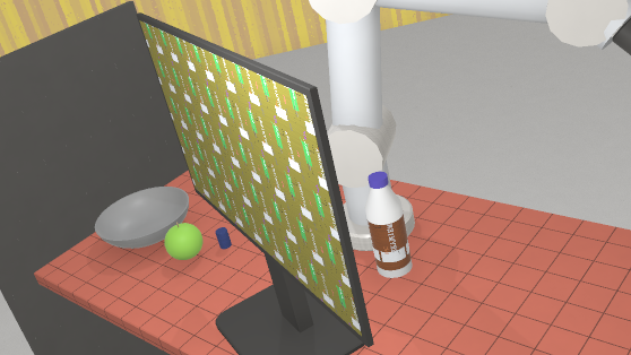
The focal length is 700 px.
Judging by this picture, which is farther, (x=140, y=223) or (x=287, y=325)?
(x=140, y=223)

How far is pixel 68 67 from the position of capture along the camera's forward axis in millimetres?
1578

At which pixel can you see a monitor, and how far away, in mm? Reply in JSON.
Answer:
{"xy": [269, 198], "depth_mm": 875}

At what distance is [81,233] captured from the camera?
1.681 metres

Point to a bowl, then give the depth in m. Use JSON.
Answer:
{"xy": [143, 217], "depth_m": 1.463}

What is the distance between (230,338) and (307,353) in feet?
0.438

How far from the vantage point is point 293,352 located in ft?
3.345

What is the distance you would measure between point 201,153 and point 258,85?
341 mm

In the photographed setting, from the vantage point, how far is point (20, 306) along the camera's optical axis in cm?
159.2

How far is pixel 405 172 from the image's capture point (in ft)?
9.176

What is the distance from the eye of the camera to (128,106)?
171.9cm

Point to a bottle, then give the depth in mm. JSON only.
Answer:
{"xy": [387, 228], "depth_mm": 1089}

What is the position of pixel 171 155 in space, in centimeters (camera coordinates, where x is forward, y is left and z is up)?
(184.7, 38.2, 5.8)

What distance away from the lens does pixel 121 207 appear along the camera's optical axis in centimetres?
145.9

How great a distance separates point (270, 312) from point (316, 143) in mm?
497

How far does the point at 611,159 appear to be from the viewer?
2570mm

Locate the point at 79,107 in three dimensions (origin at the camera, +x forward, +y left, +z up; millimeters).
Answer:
(1617, 549, 162)

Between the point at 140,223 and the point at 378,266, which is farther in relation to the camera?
the point at 140,223

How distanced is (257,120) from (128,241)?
61.9cm
